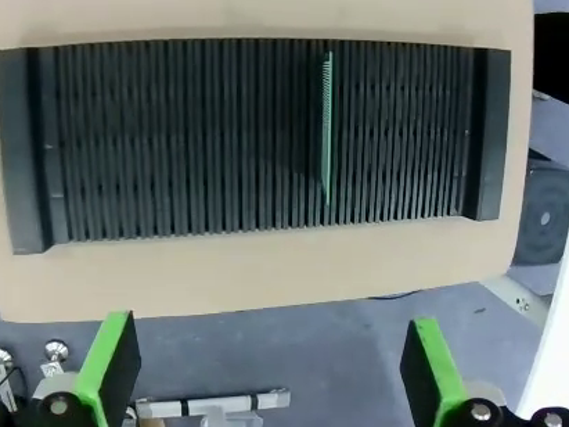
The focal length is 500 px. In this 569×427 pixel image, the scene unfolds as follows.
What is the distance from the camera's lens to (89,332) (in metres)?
1.430

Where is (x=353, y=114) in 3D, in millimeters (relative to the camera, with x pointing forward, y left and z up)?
(456, -65, 92)

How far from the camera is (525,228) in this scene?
1175 mm

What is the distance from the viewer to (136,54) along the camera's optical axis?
394 millimetres

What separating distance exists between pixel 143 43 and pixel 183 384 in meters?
1.402

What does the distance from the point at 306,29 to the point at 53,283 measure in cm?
35.0

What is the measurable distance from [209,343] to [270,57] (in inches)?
50.39

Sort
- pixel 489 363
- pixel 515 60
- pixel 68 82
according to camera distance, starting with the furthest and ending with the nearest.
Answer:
pixel 489 363 → pixel 515 60 → pixel 68 82

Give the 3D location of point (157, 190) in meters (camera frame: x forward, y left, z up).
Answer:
(0.432, 0.113, 0.020)

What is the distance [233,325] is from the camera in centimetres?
155.6

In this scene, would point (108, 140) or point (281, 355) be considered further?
point (281, 355)

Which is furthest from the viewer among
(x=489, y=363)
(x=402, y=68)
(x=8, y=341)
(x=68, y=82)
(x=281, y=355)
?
(x=489, y=363)

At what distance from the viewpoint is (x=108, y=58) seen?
0.390 metres

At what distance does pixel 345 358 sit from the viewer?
5.558 ft

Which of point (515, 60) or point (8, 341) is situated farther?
point (8, 341)

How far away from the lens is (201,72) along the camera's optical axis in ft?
1.354

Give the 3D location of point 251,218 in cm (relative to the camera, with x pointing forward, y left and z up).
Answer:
(46.3, 3.1, -0.5)

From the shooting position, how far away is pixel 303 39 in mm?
426

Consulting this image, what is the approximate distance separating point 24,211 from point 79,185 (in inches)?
2.19

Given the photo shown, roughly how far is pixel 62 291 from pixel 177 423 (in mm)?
1327

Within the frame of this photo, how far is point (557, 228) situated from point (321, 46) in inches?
42.02

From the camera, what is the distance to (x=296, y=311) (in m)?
1.595

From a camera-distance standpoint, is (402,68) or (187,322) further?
(187,322)
